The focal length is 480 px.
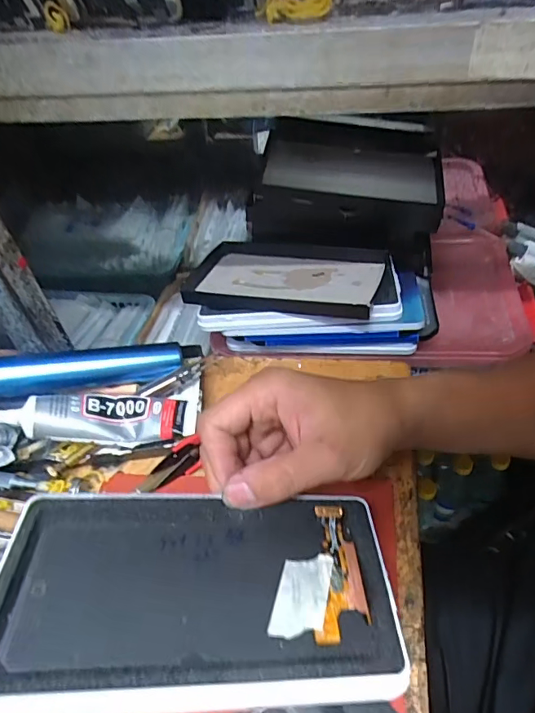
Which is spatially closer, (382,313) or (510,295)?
(382,313)

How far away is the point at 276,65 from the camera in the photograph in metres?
0.27

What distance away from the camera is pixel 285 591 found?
22.1 cm

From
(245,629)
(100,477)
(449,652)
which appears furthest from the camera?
(449,652)

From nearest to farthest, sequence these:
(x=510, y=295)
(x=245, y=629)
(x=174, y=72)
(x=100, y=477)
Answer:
(x=245, y=629) < (x=174, y=72) < (x=100, y=477) < (x=510, y=295)

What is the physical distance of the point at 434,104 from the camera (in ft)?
0.88

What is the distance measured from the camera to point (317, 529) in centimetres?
25.0

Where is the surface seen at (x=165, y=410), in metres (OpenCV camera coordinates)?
(-0.074, 0.041, 0.360)

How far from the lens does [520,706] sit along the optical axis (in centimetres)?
34.0

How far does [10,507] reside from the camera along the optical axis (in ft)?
1.09

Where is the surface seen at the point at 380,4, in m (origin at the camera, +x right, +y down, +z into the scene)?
(0.063, -0.191, 0.281)

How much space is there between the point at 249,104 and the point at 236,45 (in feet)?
0.10

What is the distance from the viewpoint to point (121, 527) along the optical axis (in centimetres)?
24.3

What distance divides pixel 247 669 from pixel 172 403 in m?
0.21

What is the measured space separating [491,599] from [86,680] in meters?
0.37

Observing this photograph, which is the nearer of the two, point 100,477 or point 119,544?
point 119,544

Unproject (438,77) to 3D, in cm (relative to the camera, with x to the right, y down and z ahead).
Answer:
(8.9, -14.3, 25.9)

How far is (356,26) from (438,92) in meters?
0.05

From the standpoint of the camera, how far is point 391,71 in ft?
0.85

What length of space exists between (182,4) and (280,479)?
0.871 ft

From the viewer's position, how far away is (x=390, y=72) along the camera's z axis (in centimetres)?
26.1

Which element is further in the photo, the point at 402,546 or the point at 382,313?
the point at 382,313

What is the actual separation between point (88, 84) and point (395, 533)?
318 millimetres
